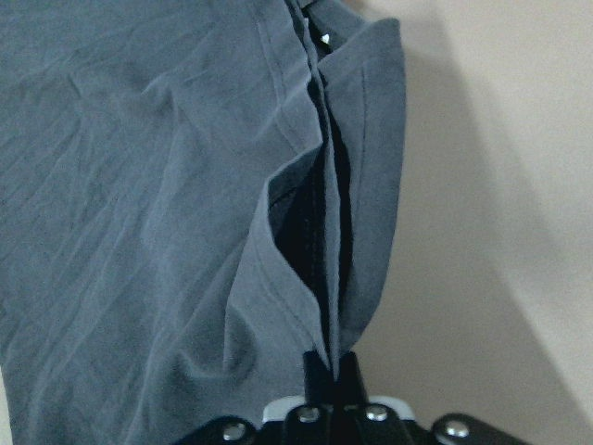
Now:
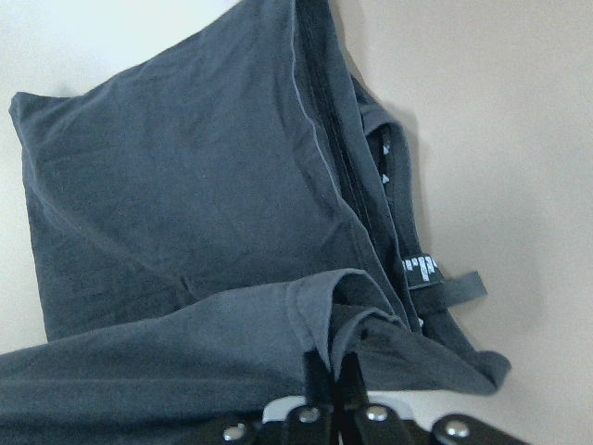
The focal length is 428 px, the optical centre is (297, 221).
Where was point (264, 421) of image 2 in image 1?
on the gripper
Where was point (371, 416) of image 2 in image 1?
on the gripper
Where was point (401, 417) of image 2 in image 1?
on the gripper
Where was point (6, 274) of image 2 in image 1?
out of view
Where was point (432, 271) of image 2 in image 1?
moved
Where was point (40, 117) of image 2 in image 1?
out of view
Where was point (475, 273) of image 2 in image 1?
moved
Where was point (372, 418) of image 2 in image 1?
on the gripper
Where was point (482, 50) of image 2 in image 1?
out of view
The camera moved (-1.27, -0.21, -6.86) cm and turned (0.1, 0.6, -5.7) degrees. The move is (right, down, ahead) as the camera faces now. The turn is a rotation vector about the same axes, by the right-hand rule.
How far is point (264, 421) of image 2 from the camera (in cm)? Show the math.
Match in image 1: it moves with the camera, so can't triangulate
Depth by eye ≈ 10.8 cm
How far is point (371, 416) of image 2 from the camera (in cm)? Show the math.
Match in image 1: it moves with the camera, so can't triangulate
Depth by eye ≈ 10.3 cm
